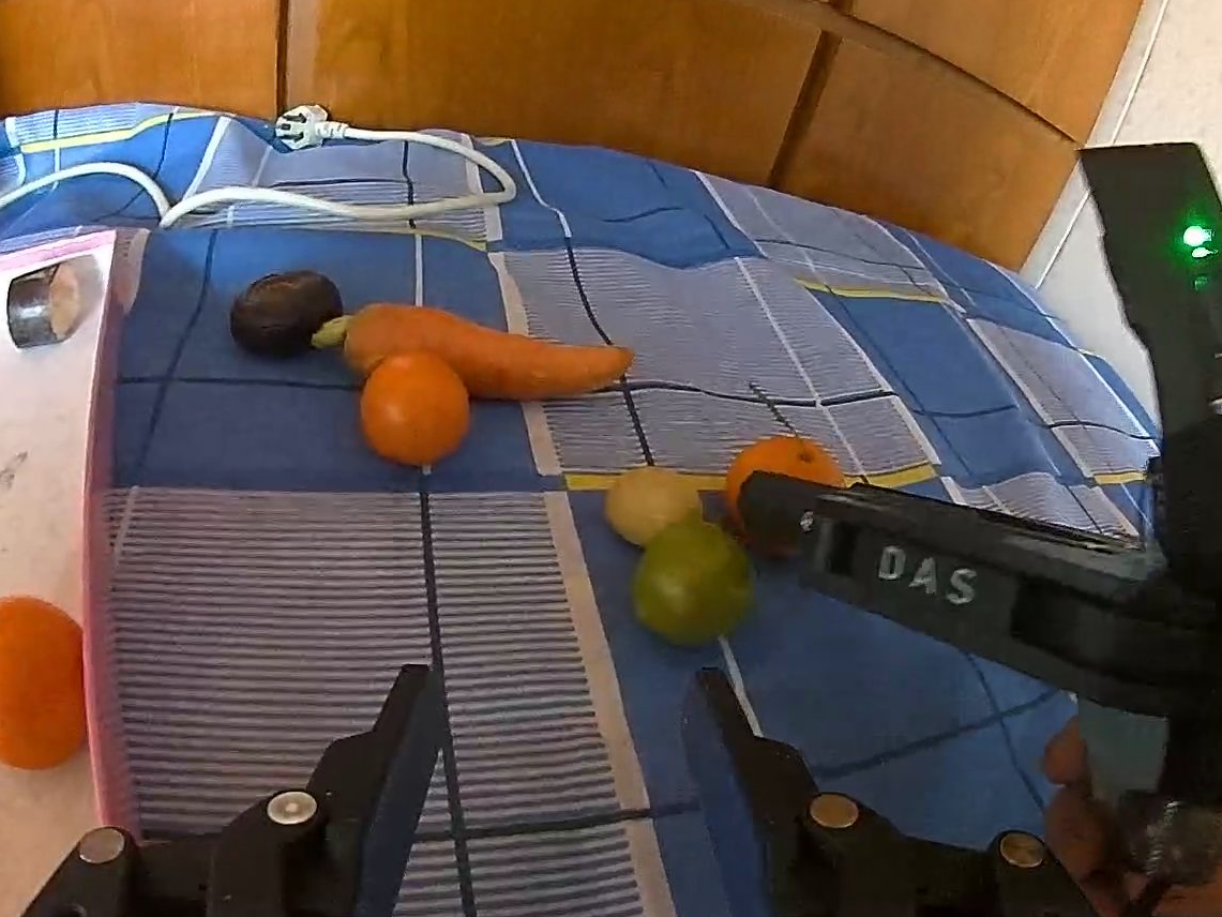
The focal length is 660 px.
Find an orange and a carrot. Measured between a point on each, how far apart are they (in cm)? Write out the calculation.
Orange: at (412, 397), depth ≈ 19.1 cm
Carrot: at (496, 363), depth ≈ 22.2 cm
Gap across the image ≈ 2.8 cm
Depth gap = 22.2 − 19.1 = 3.1 cm
Total distance = √(gap across the image² + depth gap²) = √(2.8² + 3.1²) = 4.2 cm
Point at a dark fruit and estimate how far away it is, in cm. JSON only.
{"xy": [282, 311], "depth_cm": 21.7}
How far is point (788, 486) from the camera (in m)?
0.177
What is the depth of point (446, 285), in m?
0.271
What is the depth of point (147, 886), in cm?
6.2
